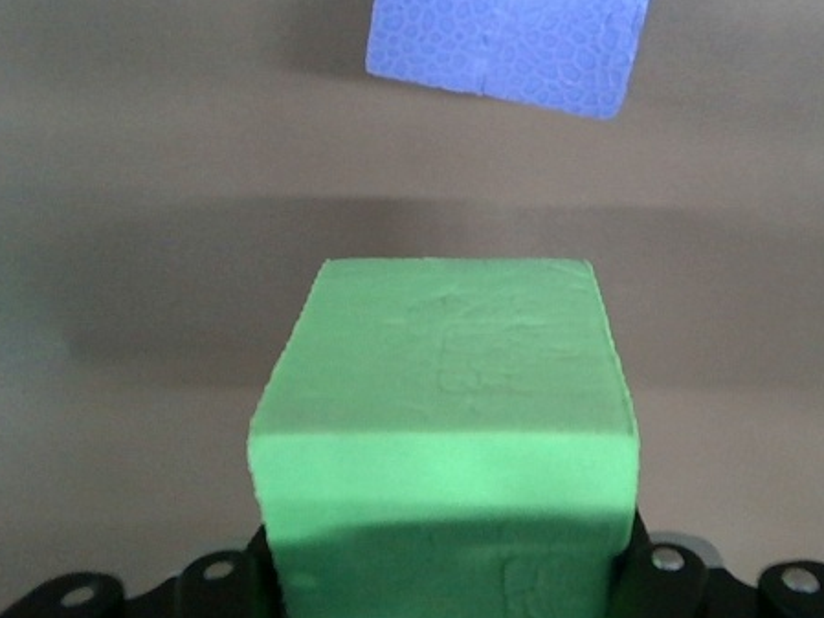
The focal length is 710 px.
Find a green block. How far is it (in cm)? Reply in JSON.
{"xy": [445, 442], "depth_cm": 10.0}
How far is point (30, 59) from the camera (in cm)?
20.9
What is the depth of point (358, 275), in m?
0.14
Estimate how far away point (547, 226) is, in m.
0.24
